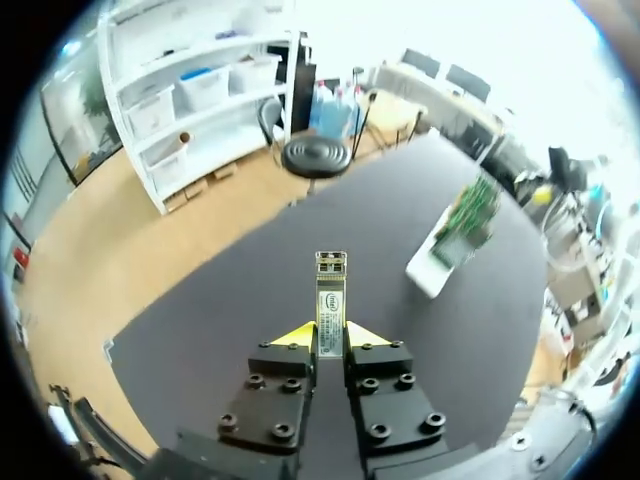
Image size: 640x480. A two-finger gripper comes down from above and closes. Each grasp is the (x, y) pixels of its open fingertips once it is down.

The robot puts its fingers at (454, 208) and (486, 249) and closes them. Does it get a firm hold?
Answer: Yes

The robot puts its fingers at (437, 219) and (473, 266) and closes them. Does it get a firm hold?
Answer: No

